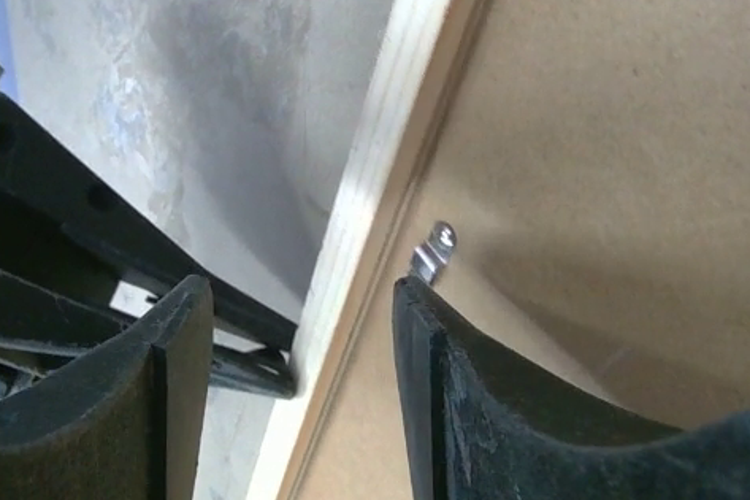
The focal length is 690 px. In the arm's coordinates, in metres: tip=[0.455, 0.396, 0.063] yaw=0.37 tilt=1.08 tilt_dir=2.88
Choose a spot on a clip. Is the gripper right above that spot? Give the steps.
Clip: pixel (436, 250)
Where the gripper would land: (429, 253)
Error right in the picture ~ 0.003 m
Error up in the picture ~ 0.001 m
Picture right, in the arm's axes = (cos(yaw), sin(yaw)) = (cos(0.37), sin(0.37)) = (0.932, 0.362)
Picture up, in the arm's axes = (-sin(yaw), cos(yaw)) = (-0.362, 0.932)
Move = error right * picture right + error up * picture up = 0.003 * (0.932, 0.362) + 0.001 * (-0.362, 0.932) = (0.002, 0.002) m
Goal = tip + move = (0.455, 0.396) + (0.002, 0.002) = (0.457, 0.398) m
Distance to move = sqrt(0.002**2 + 0.002**2) = 0.003 m
Lined up (within 0.02 m)? 0.003 < 0.02, so yes
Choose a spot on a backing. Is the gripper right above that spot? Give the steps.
Backing: pixel (734, 65)
Where the gripper would land: (429, 253)
Error right in the picture ~ 0.063 m
Error up in the picture ~ 0.052 m
Picture right, in the arm's axes = (cos(yaw), sin(yaw)) = (cos(0.37), sin(0.37)) = (0.932, 0.362)
Picture up, in the arm's axes = (-sin(yaw), cos(yaw)) = (-0.362, 0.932)
Move = error right * picture right + error up * picture up = 0.063 * (0.932, 0.362) + 0.052 * (-0.362, 0.932) = (0.040, 0.071) m
Goal = tip + move = (0.455, 0.396) + (0.040, 0.071) = (0.495, 0.467) m
Distance to move = sqrt(0.040**2 + 0.071**2) = 0.081 m
Lined up (within 0.02 m)? 0.081 >= 0.02, so no
